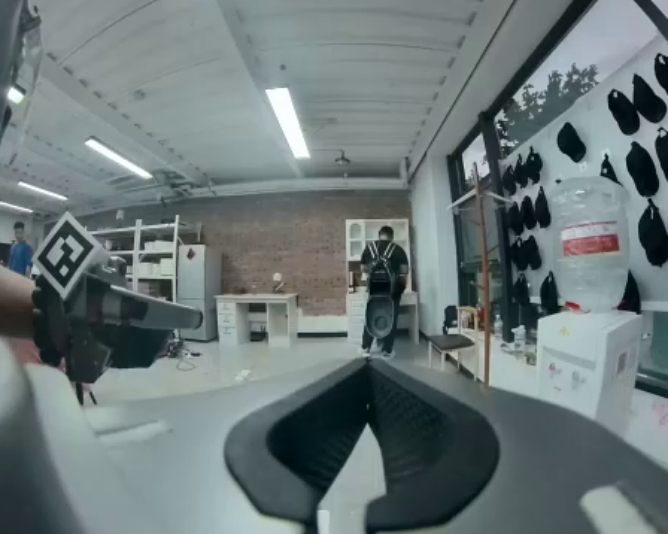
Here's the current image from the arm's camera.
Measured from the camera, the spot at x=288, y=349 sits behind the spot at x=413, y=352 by 46 centimeters.
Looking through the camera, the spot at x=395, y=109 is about 212 centimeters away.
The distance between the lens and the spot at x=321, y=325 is 380 centimeters.
